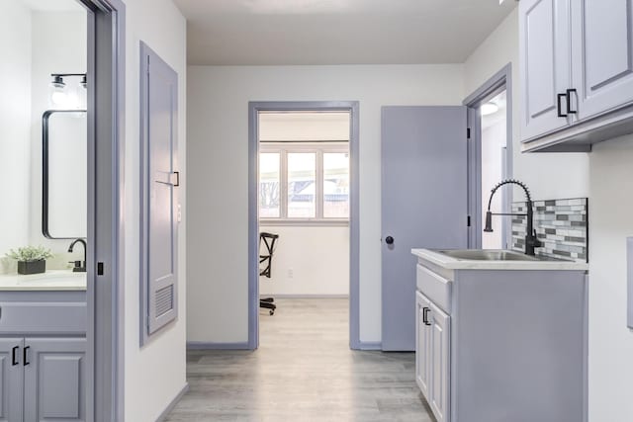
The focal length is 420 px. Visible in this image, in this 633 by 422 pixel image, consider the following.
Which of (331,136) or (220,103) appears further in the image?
(331,136)

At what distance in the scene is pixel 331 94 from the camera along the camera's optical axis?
371cm

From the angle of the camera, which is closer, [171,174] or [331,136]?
[171,174]

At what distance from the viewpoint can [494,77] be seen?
2.97 m

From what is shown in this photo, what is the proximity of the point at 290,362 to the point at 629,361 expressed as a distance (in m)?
2.29

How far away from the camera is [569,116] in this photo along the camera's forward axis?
149 cm

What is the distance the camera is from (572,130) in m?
1.51

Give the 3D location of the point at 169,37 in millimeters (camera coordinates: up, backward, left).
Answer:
(1056, -2529, 891)

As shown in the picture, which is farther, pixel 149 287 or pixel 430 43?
pixel 430 43

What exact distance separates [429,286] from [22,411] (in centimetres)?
212

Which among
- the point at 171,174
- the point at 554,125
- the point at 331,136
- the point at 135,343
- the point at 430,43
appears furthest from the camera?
the point at 331,136

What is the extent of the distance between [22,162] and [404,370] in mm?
2916

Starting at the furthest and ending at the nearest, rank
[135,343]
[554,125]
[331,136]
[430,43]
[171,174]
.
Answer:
[331,136] > [430,43] > [171,174] > [135,343] > [554,125]

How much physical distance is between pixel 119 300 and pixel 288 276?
401cm

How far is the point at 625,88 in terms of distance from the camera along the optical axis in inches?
46.9

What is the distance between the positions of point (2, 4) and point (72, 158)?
95 centimetres

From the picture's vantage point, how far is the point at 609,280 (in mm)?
1752

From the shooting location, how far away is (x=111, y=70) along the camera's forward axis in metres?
1.85

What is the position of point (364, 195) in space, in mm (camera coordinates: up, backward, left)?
(140, -3682, -423)

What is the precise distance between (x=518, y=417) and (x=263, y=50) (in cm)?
298

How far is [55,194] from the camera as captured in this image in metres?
2.53

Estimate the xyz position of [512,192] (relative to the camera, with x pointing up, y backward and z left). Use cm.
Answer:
(12, -269, -127)

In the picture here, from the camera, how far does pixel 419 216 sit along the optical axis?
3.54 m
